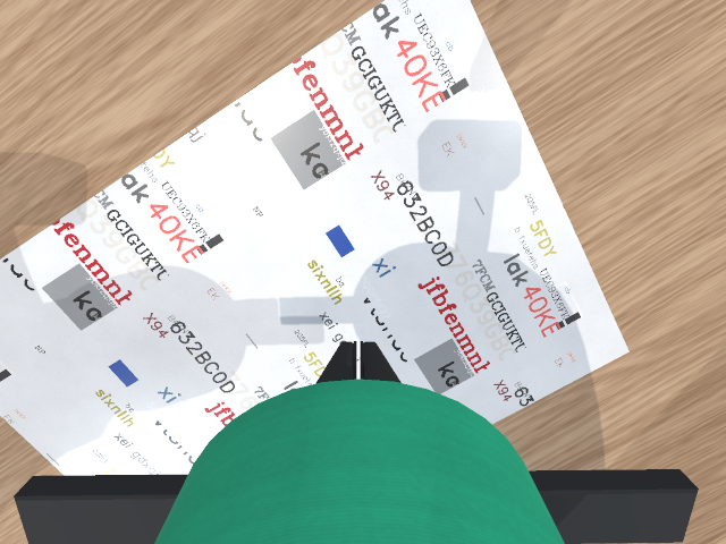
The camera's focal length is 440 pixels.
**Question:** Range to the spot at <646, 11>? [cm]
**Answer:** 18cm.

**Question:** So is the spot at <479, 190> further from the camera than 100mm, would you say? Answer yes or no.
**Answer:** Yes.

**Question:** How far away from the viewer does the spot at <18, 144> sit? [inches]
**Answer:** 7in.

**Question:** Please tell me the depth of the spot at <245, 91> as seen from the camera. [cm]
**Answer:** 19cm.

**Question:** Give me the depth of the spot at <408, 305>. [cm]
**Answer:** 22cm.

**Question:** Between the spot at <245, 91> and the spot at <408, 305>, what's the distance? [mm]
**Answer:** 123mm.

